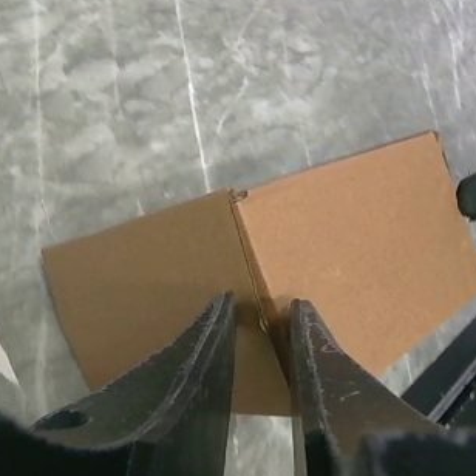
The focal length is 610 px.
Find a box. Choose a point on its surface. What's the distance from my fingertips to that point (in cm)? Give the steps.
Where the fingertips would meet: at (261, 312), depth: about 14.9 cm
Box: at (360, 235), depth: about 17.7 cm
Forward = object depth - fingertip depth = 17.7 - 14.9 = 2.8 cm
Right of the fingertips: about 2.8 cm
Down from the fingertips: about -1.9 cm
Distance = sqrt(forward^2 + right^2 + down^2) = sqrt(2.8^2 + 2.8^2 + (-1.9)^2) = 4.4 cm
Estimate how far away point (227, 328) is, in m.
0.127
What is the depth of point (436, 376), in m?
0.367
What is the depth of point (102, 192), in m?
0.247
